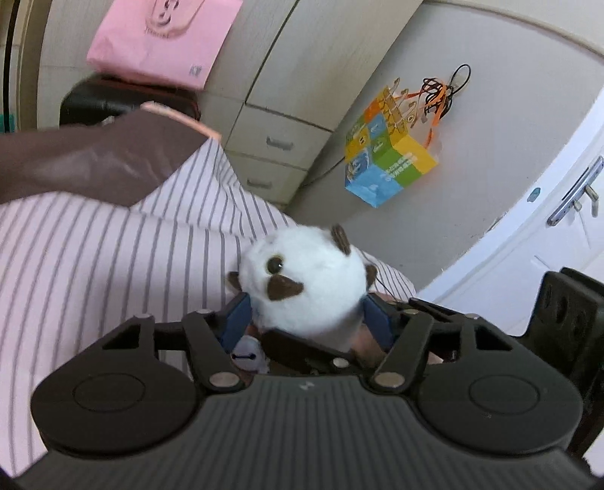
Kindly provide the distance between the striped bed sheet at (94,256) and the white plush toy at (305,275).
0.131 meters.
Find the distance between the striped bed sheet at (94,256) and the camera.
0.139 meters.
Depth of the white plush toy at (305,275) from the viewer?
0.131 meters.
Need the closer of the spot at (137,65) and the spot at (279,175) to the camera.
The spot at (137,65).
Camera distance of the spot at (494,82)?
0.455 meters.
